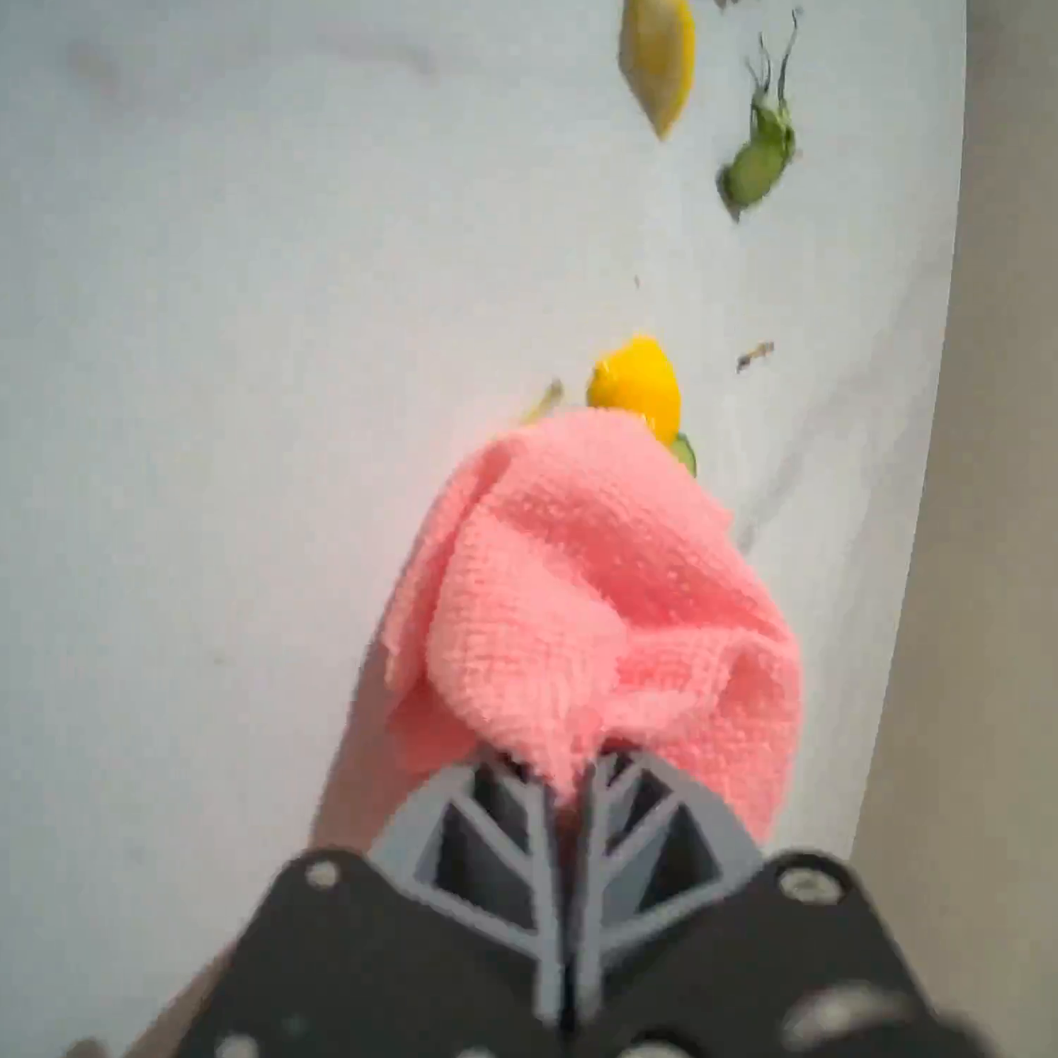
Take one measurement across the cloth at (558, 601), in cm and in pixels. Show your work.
Real size ≈ 7.2 cm
Edge pixels: (403, 572), (798, 647)
Size in the image = sqrt((798 - 403)^2 + (647 - 572)^2) = 402 px
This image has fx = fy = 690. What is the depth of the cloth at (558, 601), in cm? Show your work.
Distance = focal length * real size / size in the image = 690 * 7.2 / 402 = 12.4 cm
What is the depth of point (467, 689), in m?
0.102
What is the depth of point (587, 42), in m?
0.132
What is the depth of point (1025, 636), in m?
0.794
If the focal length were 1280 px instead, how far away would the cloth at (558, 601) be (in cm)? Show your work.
Distance = focal length * real size / size in the image = 1280 * 7.2 / 402 = 22.9 cm
